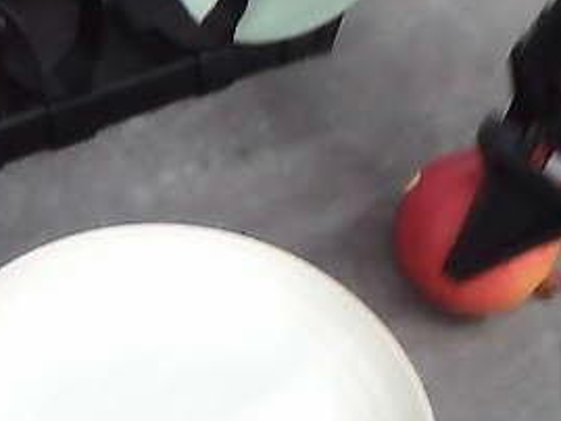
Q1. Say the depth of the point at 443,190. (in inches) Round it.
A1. approx. 17 inches

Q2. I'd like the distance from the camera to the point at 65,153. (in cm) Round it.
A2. approx. 48 centimetres

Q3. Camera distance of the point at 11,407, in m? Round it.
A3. approx. 0.37 metres

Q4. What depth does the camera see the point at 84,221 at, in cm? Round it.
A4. approx. 45 centimetres

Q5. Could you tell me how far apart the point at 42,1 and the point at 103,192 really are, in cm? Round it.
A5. approx. 13 centimetres

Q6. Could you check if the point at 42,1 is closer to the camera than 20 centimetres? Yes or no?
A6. no

